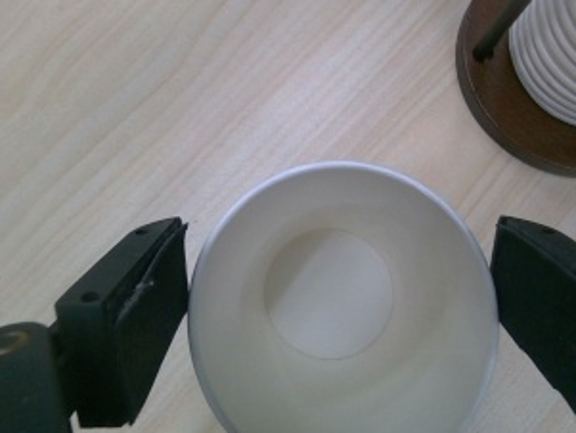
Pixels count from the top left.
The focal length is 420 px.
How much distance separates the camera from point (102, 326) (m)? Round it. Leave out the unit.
0.06
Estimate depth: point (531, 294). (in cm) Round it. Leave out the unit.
8
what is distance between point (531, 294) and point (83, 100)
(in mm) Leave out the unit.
192
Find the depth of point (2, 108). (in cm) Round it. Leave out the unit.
19
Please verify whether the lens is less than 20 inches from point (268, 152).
Yes.
